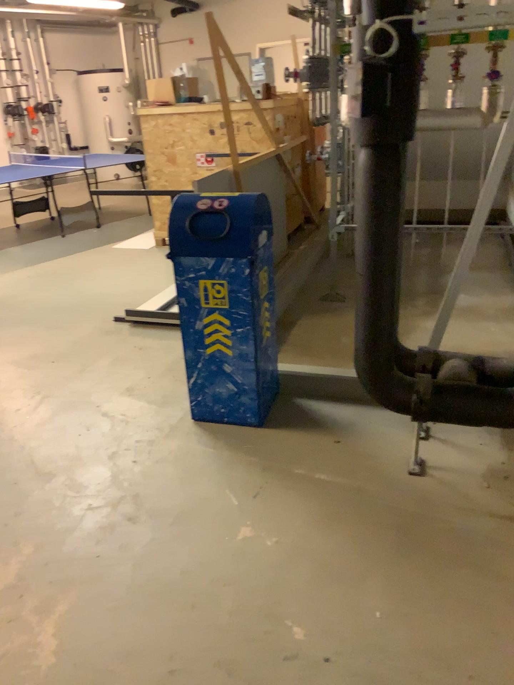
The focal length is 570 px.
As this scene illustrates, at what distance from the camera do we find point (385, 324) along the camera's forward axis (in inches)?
84.0

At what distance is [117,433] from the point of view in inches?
108

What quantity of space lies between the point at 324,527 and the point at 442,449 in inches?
28.6

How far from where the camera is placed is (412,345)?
3490 mm

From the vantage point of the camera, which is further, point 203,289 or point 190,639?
point 203,289

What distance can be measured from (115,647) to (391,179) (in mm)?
1700

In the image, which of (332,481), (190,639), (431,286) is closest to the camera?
(190,639)

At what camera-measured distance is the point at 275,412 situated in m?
2.85

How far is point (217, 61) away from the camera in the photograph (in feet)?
12.8

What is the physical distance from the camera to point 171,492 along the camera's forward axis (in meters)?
2.31

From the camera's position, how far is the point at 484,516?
6.83ft

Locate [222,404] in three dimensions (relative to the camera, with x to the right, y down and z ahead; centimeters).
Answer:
(-16, 33, 272)

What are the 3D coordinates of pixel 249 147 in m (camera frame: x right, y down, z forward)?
(-0.06, -1.57, 4.71)

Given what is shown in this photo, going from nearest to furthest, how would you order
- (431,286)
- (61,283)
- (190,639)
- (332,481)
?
(190,639)
(332,481)
(431,286)
(61,283)

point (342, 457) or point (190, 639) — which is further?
point (342, 457)

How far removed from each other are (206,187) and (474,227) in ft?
6.64

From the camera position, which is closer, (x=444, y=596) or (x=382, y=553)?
(x=444, y=596)

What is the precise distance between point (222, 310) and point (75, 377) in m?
1.27

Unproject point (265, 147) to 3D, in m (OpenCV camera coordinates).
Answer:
(0.08, -1.60, 4.81)

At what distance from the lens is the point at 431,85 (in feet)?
14.6

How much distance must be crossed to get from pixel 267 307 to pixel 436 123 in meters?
1.69

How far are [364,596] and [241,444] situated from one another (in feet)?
3.23

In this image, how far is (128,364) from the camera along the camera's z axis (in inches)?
136
